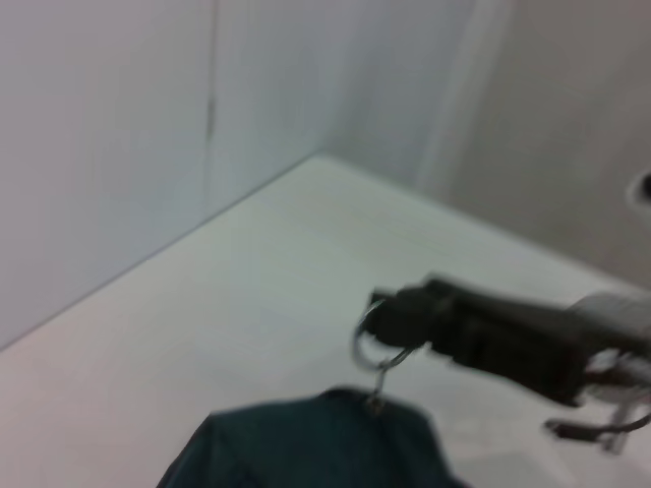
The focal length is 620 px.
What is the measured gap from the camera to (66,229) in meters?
0.480

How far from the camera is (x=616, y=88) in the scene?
3.881 feet

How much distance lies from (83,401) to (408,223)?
0.431m

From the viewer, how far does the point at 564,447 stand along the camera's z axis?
1.732 feet

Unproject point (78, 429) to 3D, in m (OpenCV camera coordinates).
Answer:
(-0.174, 0.133, 0.453)

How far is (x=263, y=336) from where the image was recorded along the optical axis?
1.837 ft

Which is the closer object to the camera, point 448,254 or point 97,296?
point 97,296

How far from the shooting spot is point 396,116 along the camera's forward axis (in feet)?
3.321

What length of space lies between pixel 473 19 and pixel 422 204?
481mm

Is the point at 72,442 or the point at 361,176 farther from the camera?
the point at 361,176

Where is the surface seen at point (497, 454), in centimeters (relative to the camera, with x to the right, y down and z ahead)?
(14.5, 16.9, 50.6)

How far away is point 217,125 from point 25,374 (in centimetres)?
27.0

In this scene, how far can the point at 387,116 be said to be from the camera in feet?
3.215

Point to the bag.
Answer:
(314, 446)

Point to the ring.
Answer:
[371, 345]

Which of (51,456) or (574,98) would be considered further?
(574,98)

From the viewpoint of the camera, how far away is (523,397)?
0.563 meters

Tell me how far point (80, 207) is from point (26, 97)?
0.113 m

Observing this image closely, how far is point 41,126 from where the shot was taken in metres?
0.409
